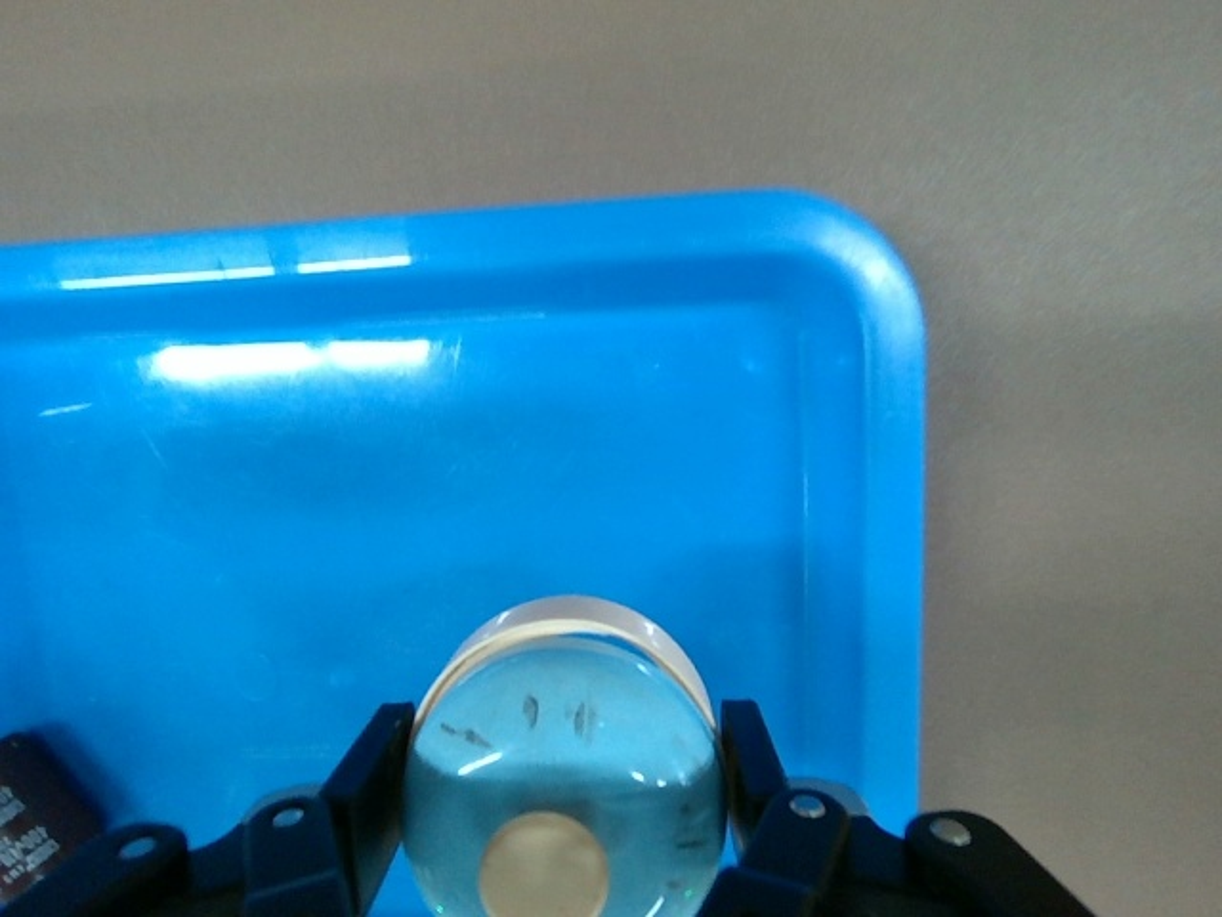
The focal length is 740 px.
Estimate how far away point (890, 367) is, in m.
0.17
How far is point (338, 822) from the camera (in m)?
0.12
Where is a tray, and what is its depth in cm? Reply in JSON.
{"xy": [869, 440], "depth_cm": 17.2}
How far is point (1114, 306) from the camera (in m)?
0.19
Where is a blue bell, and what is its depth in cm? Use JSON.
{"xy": [566, 765], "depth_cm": 11.6}
